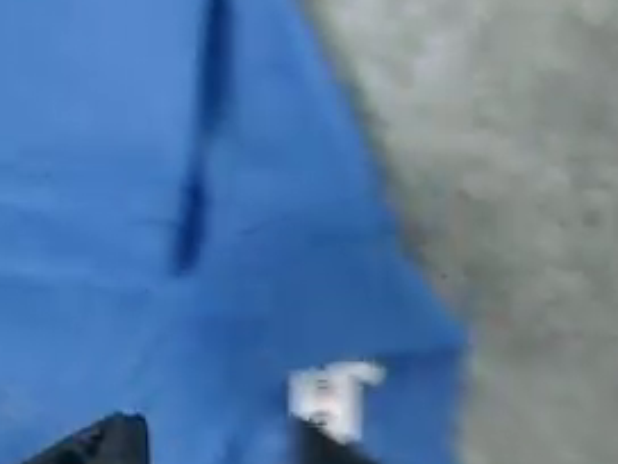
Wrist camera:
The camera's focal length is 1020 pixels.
Query: Depth estimate for the white label @ (326,399), please. (Unit: millimetres) A rough figure will do.
Result: 155
Query: From this vantage point, how far off is the surface at (98,308)? (Unit: millimetres) A rough figure will do.
Result: 151
Query: What depth does the camera see the surface at (237,285) at? (Unit: millimetres) A rough figure will do.
Result: 154
Query: Does the surface at (337,419) sit beyond the 380 mm mark from the camera? (Y/N)
Result: N
Query: How far off is the surface at (326,205) from whoever took this picture? (Unit: millimetres) A rough figure will do.
Result: 156
